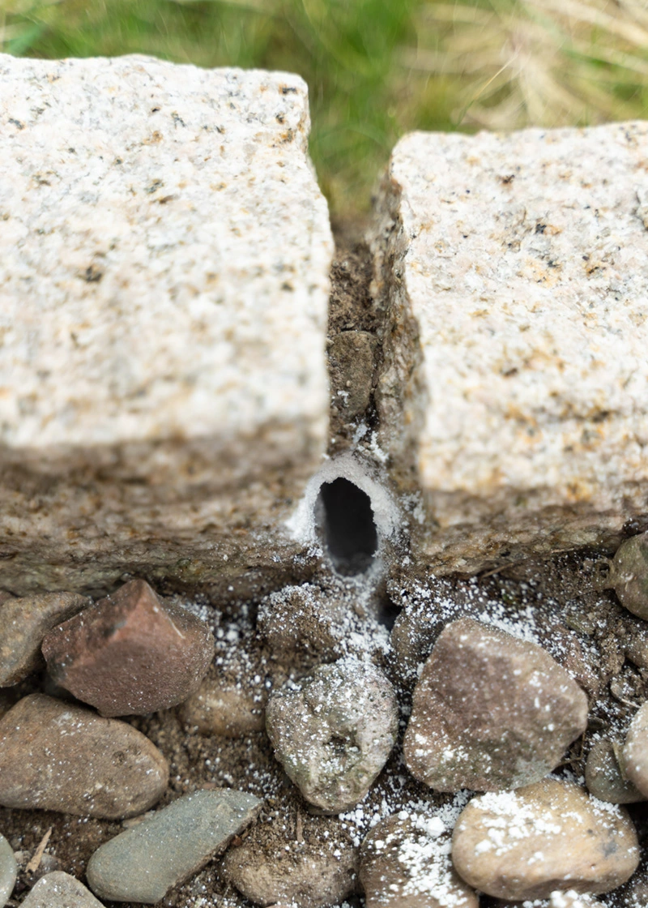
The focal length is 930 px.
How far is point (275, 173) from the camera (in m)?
0.217
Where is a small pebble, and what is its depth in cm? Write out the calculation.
Pixel: (490, 711)
Edges: (403, 749), (572, 680)
Size in pixels = √((572 − 403)² + (749 − 680)²) = 183 px
Physical size ≈ 4.3 cm
Distance from the camera = focal length × physical size / size in pixels = 930 × 4.3 / 183 = 21.9 cm
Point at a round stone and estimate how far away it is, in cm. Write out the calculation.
Pixel: (543, 841)
Edges: (452, 841), (637, 841)
Size in pixels = 637 − 452 = 185 px
Physical size ≈ 4.2 cm
Distance from the camera = focal length × physical size / size in pixels = 930 × 4.2 / 185 = 21.1 cm
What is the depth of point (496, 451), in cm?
19.8
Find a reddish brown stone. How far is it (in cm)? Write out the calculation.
Pixel: (130, 653)
Edges: (44, 657), (211, 648)
Size in pixels = √((211 − 44)² + (657 − 648)²) = 167 px
Physical size ≈ 3.9 cm
Distance from the camera = focal length × physical size / size in pixels = 930 × 3.9 / 167 = 21.7 cm
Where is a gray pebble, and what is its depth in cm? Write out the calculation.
Pixel: (168, 846)
Edges: (92, 890), (254, 797)
Size in pixels = √((254 − 92)² + (890 − 797)²) = 187 px
Physical size ≈ 4.4 cm
Distance from the camera = focal length × physical size / size in pixels = 930 × 4.4 / 187 = 21.9 cm
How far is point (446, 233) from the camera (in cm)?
22.9
